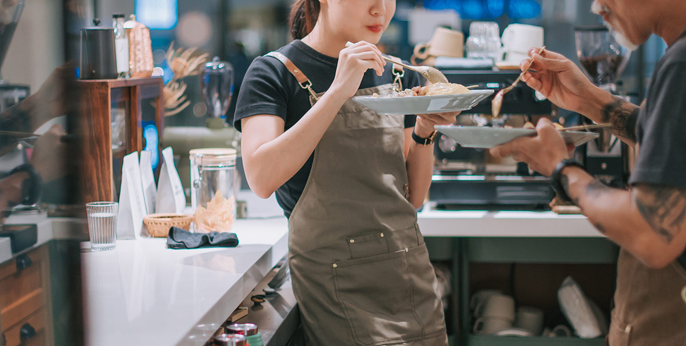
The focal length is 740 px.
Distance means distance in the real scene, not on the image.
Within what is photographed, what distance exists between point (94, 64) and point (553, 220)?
1.80 metres

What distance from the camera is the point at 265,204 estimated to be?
2.92 m

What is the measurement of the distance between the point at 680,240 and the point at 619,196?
0.11m

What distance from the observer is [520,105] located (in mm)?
3027

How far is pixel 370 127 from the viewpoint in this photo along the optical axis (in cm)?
192

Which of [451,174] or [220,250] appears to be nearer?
[220,250]

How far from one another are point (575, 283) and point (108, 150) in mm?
1988

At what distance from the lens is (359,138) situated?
6.25ft

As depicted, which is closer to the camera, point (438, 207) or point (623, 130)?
point (623, 130)

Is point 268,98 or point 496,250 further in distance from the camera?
point 496,250

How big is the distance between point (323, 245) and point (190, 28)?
4.15 meters

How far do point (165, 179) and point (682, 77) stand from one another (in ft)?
5.80

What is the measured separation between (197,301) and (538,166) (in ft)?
2.54

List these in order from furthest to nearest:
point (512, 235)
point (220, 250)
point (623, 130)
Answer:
point (512, 235)
point (220, 250)
point (623, 130)

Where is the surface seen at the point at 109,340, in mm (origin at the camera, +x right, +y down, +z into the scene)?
(-355, 256, 1123)

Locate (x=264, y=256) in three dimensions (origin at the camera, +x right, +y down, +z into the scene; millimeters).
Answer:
(-223, 236, 2105)

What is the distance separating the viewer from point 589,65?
3.21 metres

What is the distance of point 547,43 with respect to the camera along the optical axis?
5.06 m

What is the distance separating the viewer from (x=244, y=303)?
6.68 ft

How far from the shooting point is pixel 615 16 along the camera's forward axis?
4.45 ft

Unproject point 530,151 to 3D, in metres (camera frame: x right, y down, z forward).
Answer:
(0.35, -0.04, 1.40)

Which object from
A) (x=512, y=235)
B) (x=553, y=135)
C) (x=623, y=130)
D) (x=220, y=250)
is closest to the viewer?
(x=553, y=135)

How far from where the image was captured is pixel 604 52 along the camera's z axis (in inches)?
124
